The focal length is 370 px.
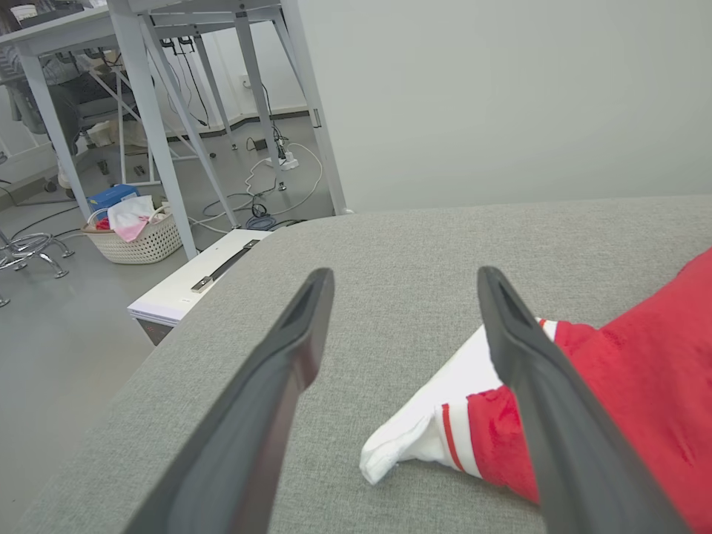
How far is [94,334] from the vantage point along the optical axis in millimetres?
1099

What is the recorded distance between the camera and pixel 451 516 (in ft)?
0.610

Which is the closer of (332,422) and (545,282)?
(332,422)

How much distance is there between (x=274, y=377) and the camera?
2.91 inches

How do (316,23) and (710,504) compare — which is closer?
(710,504)

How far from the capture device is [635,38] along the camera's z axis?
0.477 m

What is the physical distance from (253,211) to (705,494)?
1496mm

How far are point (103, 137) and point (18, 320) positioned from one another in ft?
5.422

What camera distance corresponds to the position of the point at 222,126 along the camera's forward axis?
9.234 ft

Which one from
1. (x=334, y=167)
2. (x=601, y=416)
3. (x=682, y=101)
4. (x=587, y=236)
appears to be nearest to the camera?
(x=601, y=416)

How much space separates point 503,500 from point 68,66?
271.1 centimetres

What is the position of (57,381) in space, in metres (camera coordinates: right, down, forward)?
(-0.752, 0.289, 0.962)

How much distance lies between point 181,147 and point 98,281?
167.4 cm

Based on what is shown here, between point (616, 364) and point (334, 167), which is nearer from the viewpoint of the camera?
point (616, 364)

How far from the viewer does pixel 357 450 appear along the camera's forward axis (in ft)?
0.738

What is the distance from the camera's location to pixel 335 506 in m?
0.205

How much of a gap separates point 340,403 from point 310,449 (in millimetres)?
34

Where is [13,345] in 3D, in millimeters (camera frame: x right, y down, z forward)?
(-1032, 236, 1148)

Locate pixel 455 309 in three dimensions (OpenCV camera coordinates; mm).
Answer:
(83, 35, 295)

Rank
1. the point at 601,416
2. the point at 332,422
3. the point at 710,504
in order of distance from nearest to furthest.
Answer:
the point at 601,416 < the point at 710,504 < the point at 332,422

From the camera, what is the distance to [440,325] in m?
0.285

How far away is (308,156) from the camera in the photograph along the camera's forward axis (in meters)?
2.154

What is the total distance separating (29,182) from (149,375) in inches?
120.89
